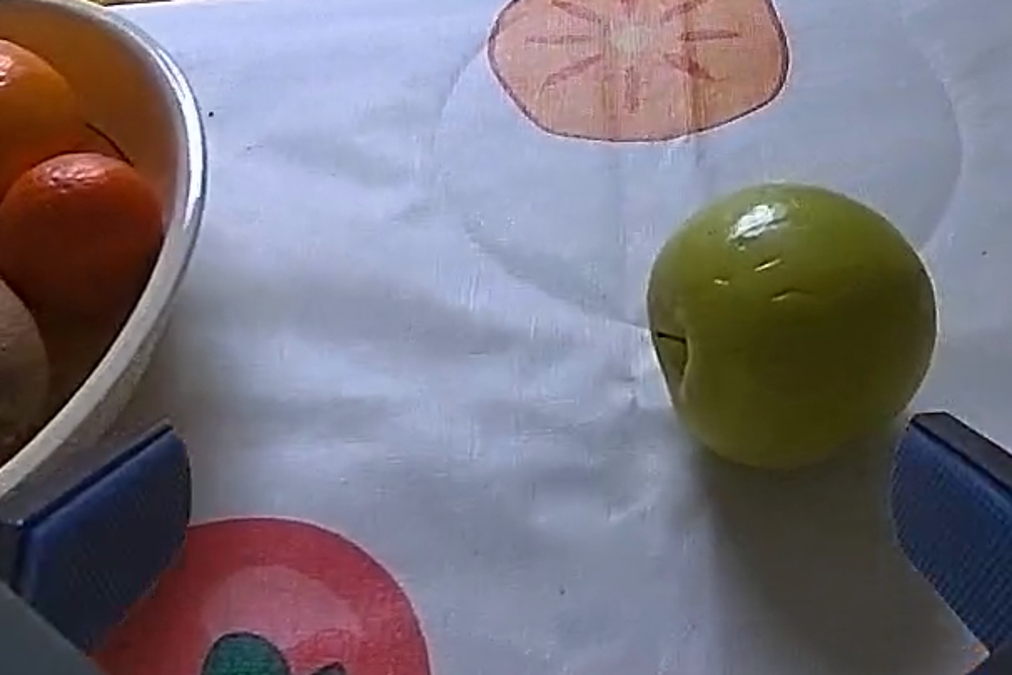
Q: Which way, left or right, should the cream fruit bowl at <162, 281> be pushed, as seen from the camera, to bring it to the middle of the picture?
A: right
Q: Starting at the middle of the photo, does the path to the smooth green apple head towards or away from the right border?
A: towards
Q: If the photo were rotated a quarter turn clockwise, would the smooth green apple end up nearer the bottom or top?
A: bottom
